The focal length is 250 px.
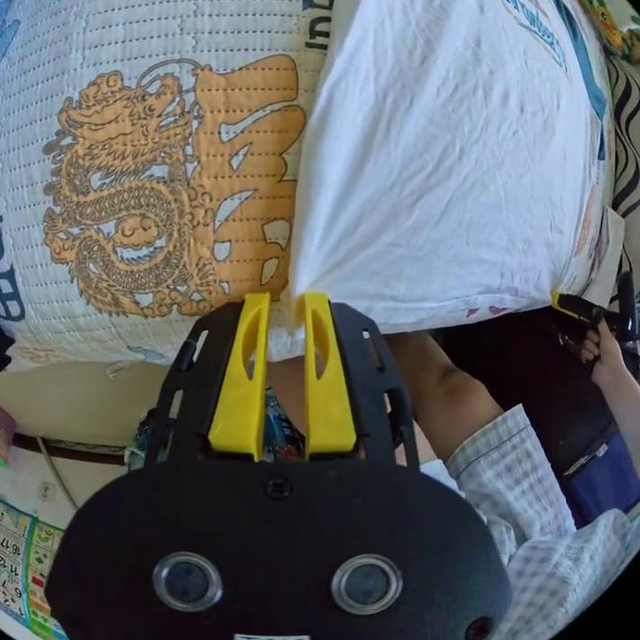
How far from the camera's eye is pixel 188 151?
10.6 centimetres

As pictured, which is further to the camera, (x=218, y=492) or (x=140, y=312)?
(x=140, y=312)

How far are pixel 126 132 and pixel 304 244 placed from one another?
0.404 feet

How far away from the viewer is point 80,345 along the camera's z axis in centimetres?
13.6

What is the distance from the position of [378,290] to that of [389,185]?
0.081 m

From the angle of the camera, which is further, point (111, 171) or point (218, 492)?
point (111, 171)

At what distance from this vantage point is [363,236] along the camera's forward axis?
0.171 metres

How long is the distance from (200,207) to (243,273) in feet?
0.158

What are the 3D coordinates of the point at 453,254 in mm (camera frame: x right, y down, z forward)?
(124, -56, 211)

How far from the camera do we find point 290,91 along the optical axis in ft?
0.341

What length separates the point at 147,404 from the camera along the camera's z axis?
802mm

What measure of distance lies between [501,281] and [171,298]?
328mm

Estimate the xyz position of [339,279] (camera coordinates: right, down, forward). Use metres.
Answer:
(0.014, -0.029, 0.182)

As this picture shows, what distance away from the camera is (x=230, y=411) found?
6.9 cm

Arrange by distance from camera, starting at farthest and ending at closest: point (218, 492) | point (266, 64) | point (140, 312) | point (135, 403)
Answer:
point (135, 403), point (140, 312), point (266, 64), point (218, 492)

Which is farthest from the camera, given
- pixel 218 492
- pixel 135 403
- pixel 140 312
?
pixel 135 403

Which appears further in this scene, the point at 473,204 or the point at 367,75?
the point at 473,204

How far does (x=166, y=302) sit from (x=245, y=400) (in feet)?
0.362

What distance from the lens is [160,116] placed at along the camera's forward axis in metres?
0.089

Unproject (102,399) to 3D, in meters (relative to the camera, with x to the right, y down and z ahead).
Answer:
(-0.838, 0.350, 0.741)

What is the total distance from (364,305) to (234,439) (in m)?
0.159

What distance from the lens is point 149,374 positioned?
740mm

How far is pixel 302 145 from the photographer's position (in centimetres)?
12.2
